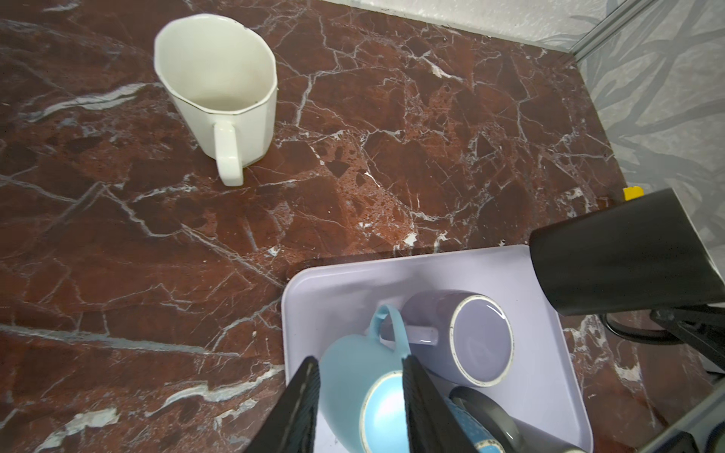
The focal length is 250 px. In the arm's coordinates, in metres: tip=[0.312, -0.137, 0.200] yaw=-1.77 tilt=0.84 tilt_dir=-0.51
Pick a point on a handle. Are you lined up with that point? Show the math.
Handle: pixel (227, 156)
Spot straight below the gripper: (298, 338)
Offset right in the image ≈ -0.072 m
Offset up in the image ≈ 0.125 m
Image right, in the arm's axes = (cos(yaw), sin(yaw)) = (cos(-1.77), sin(-1.77)) = (-0.198, -0.980)
Image up, in the arm's axes = (-sin(yaw), cos(yaw)) = (0.980, -0.198)
Move = offset right × image right + offset up × image up = -0.072 × (-0.198, -0.980) + 0.125 × (0.980, -0.198) = (0.137, 0.046) m
New position = tip + move = (0.312, -0.137) + (0.137, 0.046) = (0.449, -0.091) m
Distance to move = √(0.137² + 0.046²) = 0.145 m
Lined up (within 0.02 m)? 0.145 ≥ 0.02, so no
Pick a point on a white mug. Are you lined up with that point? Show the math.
White mug: pixel (215, 67)
Spot straight below the gripper: (298, 338)
Offset right in the image ≈ -0.099 m
Offset up in the image ≈ 0.224 m
Image right, in the arm's axes = (cos(yaw), sin(yaw)) = (cos(-1.77), sin(-1.77)) = (-0.198, -0.980)
Image up, in the arm's axes = (-sin(yaw), cos(yaw)) = (0.980, -0.198)
Move = offset right × image right + offset up × image up = -0.099 × (-0.198, -0.980) + 0.224 × (0.980, -0.198) = (0.239, 0.053) m
New position = tip + move = (0.312, -0.137) + (0.239, 0.053) = (0.551, -0.084) m
Distance to move = √(0.239² + 0.053²) = 0.245 m
Lined up (within 0.02 m)? 0.245 ≥ 0.02, so no
